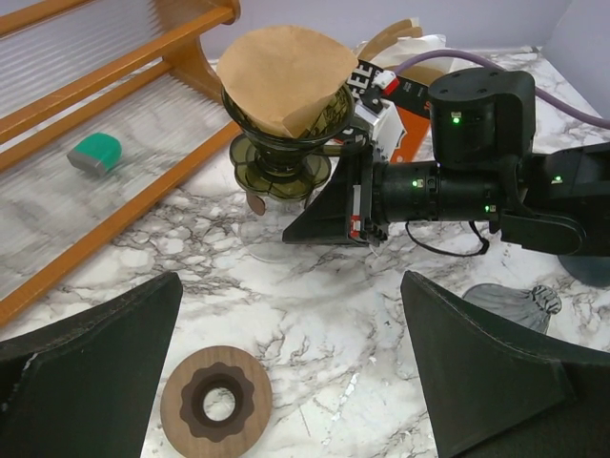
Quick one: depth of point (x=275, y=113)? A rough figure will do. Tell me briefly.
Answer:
Somewhere near 26 centimetres.
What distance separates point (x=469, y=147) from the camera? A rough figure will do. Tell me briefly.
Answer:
Roughly 28 centimetres.
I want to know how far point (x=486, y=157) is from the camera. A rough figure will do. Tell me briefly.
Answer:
It's 28 centimetres away.
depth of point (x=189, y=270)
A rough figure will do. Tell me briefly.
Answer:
That's 43 centimetres.
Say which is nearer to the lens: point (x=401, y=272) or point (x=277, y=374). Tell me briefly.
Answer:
It looks like point (x=277, y=374) is nearer.
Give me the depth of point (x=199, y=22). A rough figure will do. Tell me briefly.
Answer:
About 42 centimetres.
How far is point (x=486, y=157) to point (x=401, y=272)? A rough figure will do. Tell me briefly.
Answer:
Straight line: 22 centimetres.
